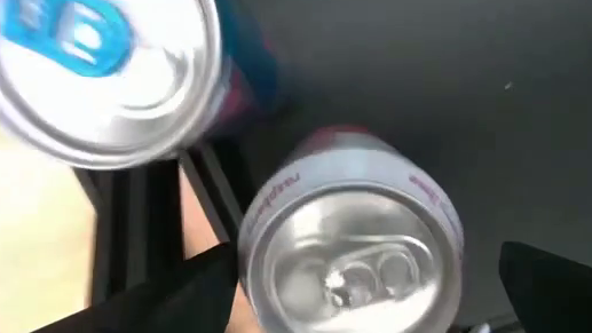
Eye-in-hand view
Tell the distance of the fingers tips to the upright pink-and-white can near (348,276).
My estimate: 1.9 cm.
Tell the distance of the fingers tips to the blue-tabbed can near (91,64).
My estimate: 8.2 cm.
